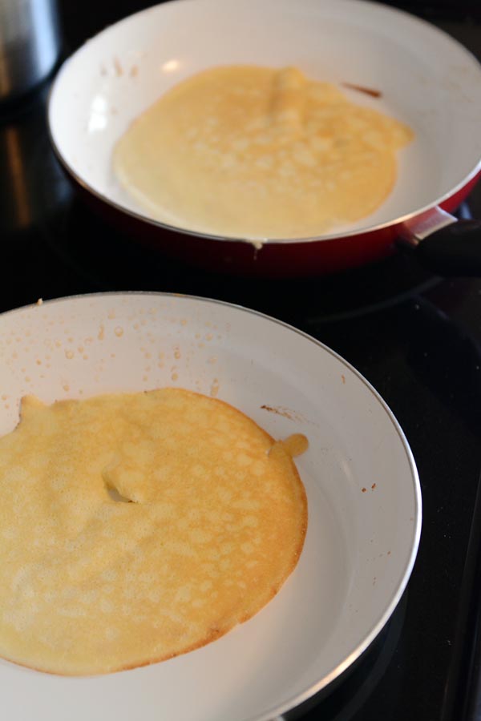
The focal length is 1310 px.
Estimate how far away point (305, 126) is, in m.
0.84
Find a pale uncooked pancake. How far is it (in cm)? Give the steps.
Position in the image: (258, 155)
Edge pixels: (114, 155), (395, 155)
Size in pixels = 395 - 114 = 281 px
Physical size ≈ 17.5 cm
Distance = focal length * physical size / size in pixels = 1310 * 17.5 / 281 = 81.6 cm
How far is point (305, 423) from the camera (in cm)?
66.7
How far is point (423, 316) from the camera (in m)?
0.74
